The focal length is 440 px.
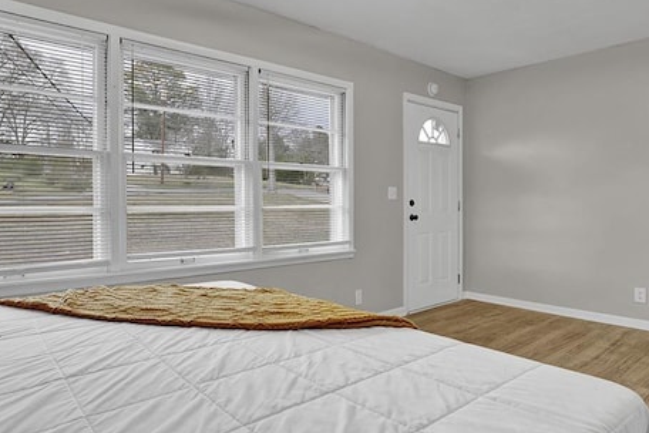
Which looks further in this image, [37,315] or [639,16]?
[639,16]

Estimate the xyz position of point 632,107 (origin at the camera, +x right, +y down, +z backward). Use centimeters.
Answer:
(263, -94, -404)

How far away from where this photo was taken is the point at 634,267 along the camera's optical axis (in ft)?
13.4

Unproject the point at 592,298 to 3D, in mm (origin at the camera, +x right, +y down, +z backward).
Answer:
(2448, 755, -4306)

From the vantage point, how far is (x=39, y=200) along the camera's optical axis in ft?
7.37

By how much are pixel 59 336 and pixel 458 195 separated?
4.47 m

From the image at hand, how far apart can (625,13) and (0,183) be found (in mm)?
4260

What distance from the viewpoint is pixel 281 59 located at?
3.31 m

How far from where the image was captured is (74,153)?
92.3 inches

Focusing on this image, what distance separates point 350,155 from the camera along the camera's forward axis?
12.5 feet

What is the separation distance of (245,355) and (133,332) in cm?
44

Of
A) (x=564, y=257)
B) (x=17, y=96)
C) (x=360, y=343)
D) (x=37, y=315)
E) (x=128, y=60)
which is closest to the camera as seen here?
(x=360, y=343)

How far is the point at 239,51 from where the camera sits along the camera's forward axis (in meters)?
3.06

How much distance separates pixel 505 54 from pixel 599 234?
73.2 inches

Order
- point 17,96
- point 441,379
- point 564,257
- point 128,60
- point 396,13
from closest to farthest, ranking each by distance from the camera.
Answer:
point 441,379
point 17,96
point 128,60
point 396,13
point 564,257

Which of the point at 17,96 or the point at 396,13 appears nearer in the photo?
the point at 17,96

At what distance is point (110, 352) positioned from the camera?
1174 mm

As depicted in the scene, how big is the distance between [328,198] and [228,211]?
3.17 feet

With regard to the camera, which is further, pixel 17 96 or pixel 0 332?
pixel 17 96

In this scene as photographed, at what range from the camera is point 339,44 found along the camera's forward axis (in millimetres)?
3719

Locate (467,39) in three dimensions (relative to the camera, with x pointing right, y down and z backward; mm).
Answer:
(1200, -1508, -3878)

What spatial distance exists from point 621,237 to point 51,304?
14.5 feet

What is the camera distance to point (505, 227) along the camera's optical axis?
486 centimetres
